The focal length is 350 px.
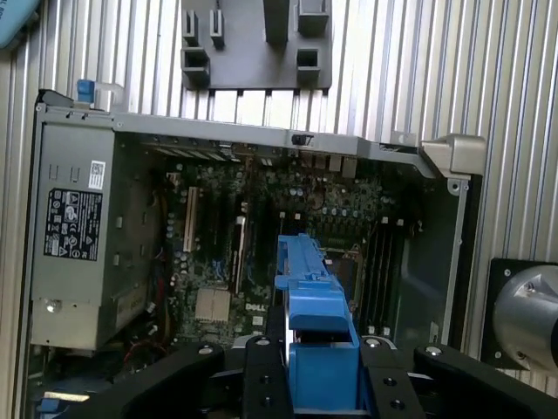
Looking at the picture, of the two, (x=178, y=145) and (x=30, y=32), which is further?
(x=30, y=32)

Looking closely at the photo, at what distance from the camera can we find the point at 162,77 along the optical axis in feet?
1.567

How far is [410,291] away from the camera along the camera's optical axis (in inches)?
17.55

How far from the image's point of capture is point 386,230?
0.471 meters

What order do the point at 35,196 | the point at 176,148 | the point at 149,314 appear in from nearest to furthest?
the point at 35,196, the point at 176,148, the point at 149,314

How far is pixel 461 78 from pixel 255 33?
29.5cm

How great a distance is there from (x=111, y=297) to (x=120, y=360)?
0.372ft

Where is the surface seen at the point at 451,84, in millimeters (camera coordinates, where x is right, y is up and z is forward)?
(243, 183, 481)

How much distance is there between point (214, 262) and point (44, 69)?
0.360 meters

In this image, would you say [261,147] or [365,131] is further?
[365,131]

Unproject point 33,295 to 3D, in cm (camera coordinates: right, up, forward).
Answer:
(-23.3, -7.7, 32.5)

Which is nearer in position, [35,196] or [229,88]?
[35,196]

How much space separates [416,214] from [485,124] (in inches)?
6.88

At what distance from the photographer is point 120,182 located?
1.118 ft

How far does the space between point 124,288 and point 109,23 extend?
36.8 cm

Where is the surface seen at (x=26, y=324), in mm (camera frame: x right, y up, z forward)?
(-241, -105, 326)

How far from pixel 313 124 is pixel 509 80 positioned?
0.935 ft

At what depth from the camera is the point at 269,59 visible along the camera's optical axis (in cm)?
47.4

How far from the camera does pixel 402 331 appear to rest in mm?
456

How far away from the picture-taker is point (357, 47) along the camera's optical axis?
481mm

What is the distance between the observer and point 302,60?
17.72 inches

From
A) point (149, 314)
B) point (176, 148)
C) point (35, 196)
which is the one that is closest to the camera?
point (35, 196)

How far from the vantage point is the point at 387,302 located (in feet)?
1.561
